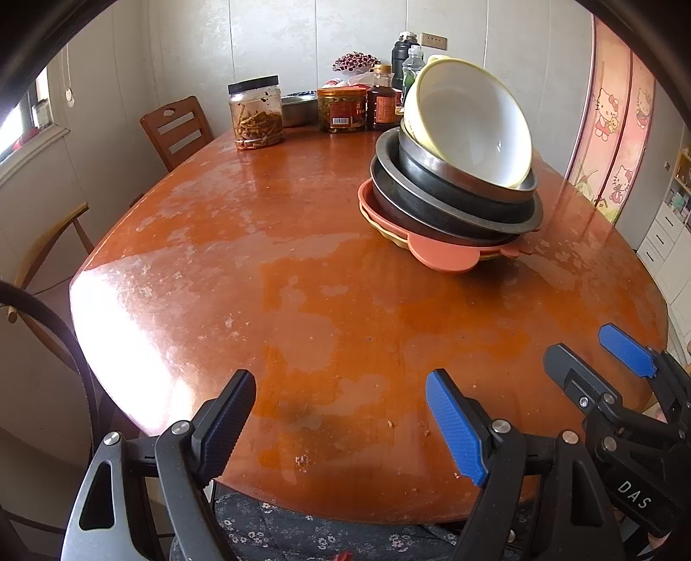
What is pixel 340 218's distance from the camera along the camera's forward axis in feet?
0.769

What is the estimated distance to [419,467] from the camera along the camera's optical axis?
0.103 m

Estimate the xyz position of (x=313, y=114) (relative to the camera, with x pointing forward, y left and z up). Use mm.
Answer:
(495, 67, 428)

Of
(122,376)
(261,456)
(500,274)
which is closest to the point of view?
(261,456)

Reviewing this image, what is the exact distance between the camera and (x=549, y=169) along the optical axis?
42.4 cm

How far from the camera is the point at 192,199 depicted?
28.5 cm

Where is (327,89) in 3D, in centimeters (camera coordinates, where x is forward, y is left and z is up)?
(40.7, 3.2, 42.7)

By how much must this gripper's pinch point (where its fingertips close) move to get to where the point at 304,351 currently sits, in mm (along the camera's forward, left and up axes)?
(16, 22, 6)

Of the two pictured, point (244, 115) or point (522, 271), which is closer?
point (522, 271)

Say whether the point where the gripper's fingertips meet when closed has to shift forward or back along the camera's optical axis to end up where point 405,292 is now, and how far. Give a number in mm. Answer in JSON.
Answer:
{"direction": "forward", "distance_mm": 43}

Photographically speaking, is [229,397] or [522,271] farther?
[522,271]

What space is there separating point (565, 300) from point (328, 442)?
214 millimetres

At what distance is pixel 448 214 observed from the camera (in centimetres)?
14.2

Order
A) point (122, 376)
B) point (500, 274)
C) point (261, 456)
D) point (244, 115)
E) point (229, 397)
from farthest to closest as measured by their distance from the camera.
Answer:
point (244, 115) → point (500, 274) → point (122, 376) → point (261, 456) → point (229, 397)

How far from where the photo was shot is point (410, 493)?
9.5 cm

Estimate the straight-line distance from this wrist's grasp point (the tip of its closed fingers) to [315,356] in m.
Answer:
0.021

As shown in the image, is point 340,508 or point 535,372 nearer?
point 340,508

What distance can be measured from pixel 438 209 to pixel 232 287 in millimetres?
148

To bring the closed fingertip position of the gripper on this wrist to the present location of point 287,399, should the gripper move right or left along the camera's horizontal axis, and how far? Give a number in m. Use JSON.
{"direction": "left", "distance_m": 0.028}

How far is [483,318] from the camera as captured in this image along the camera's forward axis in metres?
0.159

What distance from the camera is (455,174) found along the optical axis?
0.136 m

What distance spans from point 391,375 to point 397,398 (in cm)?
1.3

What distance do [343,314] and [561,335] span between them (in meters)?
0.163

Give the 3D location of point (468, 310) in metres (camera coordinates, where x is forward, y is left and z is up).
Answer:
(0.163, -0.084, -0.006)

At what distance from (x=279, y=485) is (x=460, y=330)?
134 millimetres

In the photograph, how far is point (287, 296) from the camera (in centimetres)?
17.4

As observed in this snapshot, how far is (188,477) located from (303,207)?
0.798 feet
